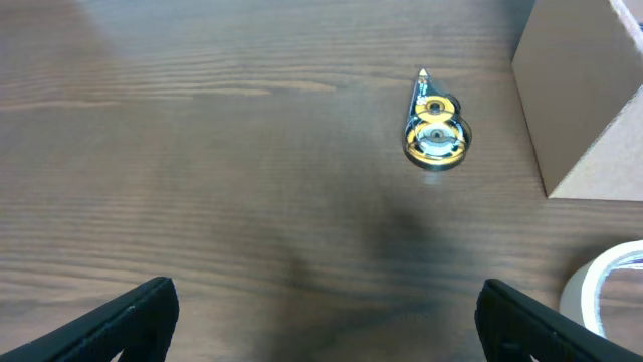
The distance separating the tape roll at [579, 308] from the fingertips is 0.137 meters.
